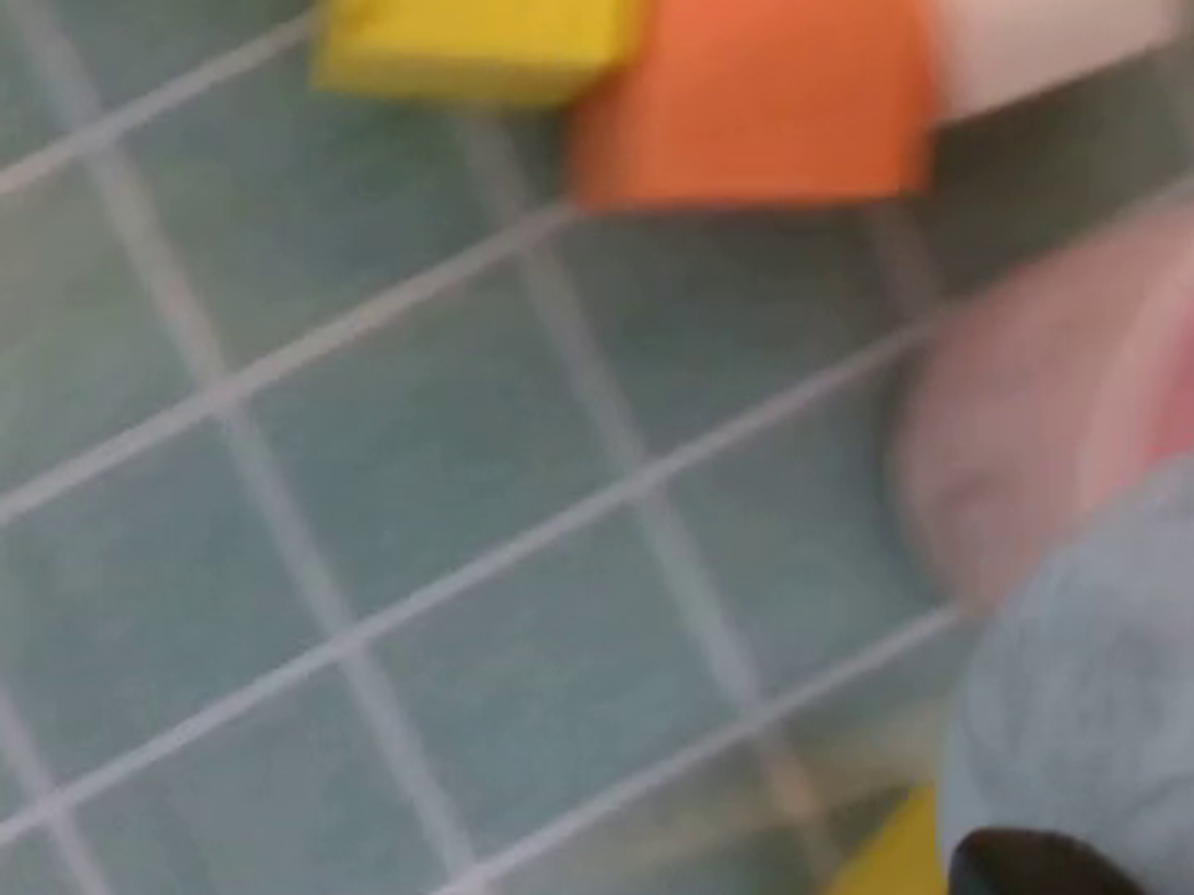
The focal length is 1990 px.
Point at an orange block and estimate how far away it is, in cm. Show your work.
Position in the image: (775, 83)
Edges: (638, 54), (929, 54)
Size in the image = 929 - 638 = 291 px
Real size ~ 3.8 cm
Depth = focal length * real size / size in the image = 1990 * 3.8 / 291 = 26.0 cm
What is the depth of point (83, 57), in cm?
28.4
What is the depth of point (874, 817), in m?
0.298
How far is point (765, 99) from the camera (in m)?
0.253
